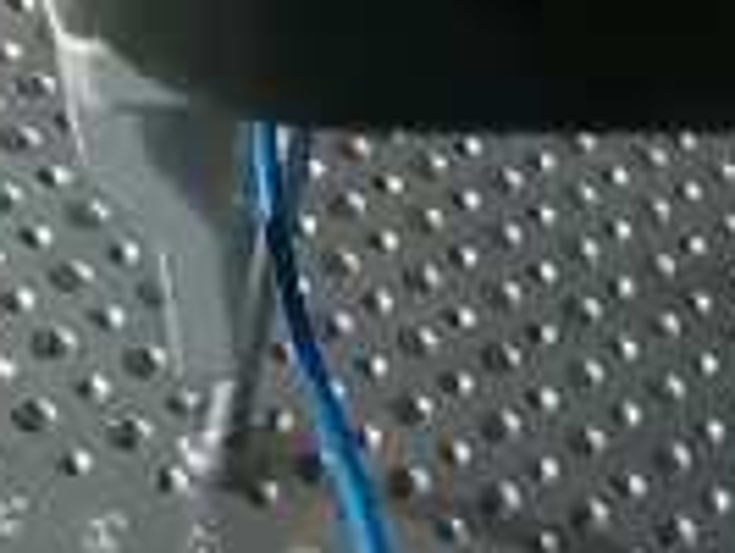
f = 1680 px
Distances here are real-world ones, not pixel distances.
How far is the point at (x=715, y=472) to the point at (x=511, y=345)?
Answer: about 2.2 inches
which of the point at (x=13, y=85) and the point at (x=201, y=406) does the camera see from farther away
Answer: the point at (x=13, y=85)
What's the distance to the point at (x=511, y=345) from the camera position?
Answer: about 15.4 inches
